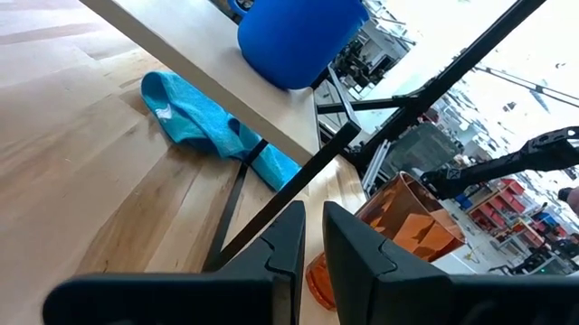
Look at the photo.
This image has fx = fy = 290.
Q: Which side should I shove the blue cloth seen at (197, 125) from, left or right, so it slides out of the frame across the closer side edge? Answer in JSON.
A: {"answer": "right"}
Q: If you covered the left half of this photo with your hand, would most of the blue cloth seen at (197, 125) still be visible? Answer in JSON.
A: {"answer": "no"}
